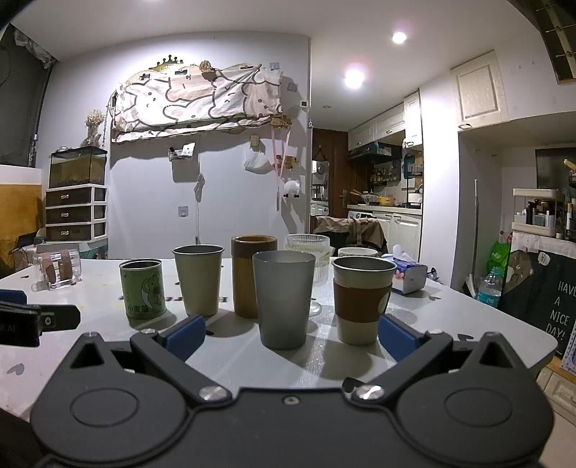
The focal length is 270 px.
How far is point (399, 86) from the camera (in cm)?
191.3
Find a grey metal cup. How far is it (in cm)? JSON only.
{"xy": [283, 273], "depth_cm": 30.0}
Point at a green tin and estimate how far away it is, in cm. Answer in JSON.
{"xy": [140, 277], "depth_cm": 36.5}
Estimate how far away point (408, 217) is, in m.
2.264
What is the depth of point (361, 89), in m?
2.093
